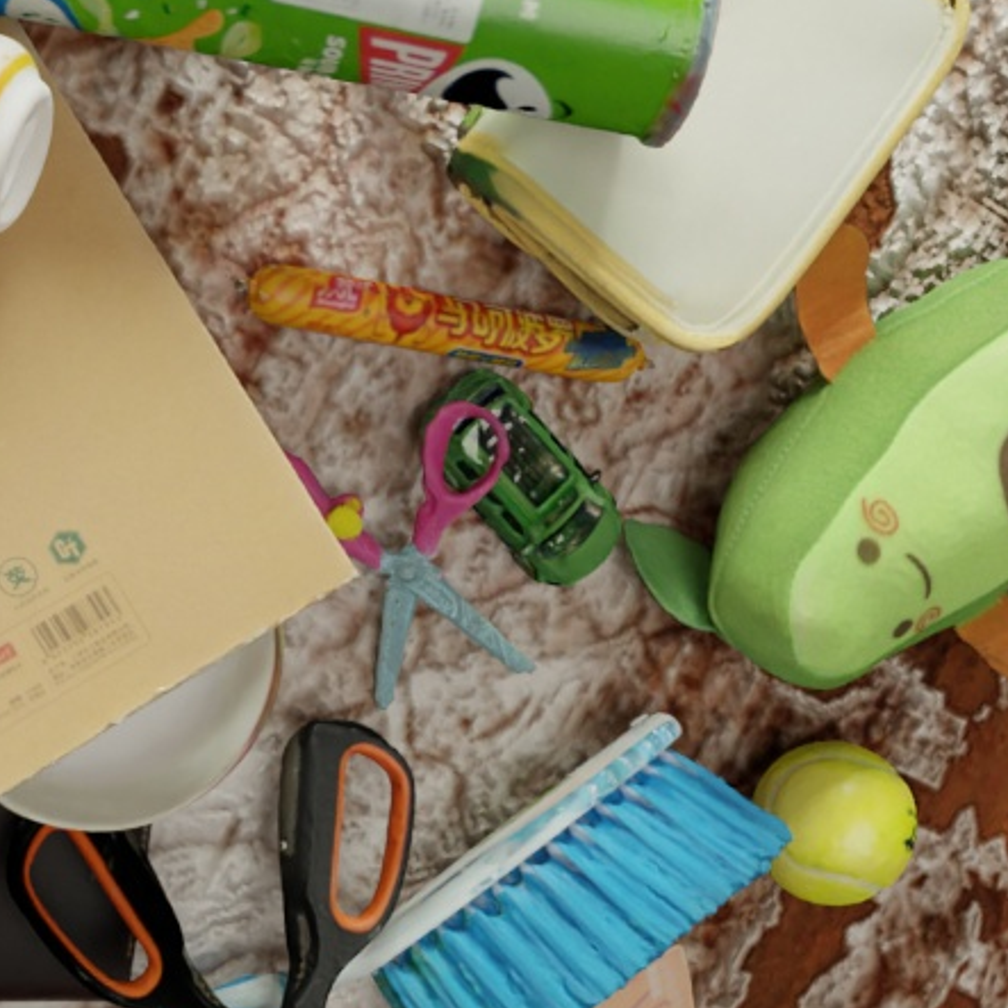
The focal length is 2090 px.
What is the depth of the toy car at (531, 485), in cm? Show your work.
Endpoints: (445, 389), (598, 567)
Actual size ≈ 8.4 cm
Size in pixels = √((598 - 445)² + (567 - 389)²) = 235 px
Depth = focal length · actual size / size in pixels = 2090 · 8.4 / 235 = 74.7 cm
